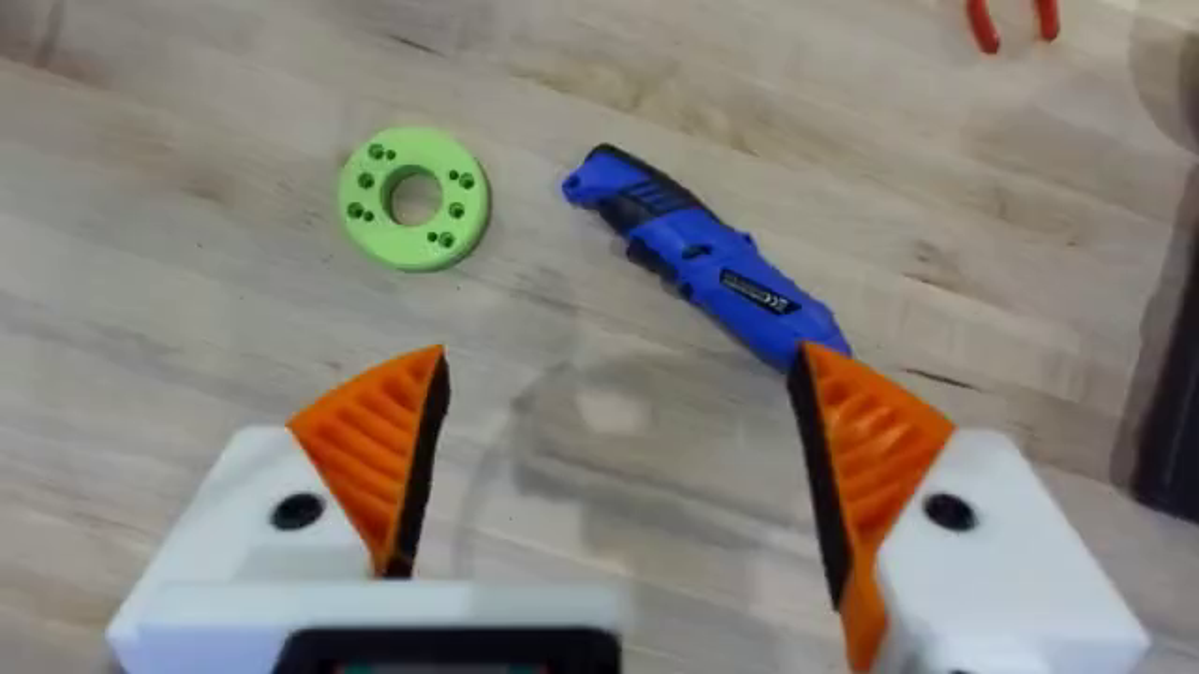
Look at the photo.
What gripper opening do I need for the green disc (mm)? 88
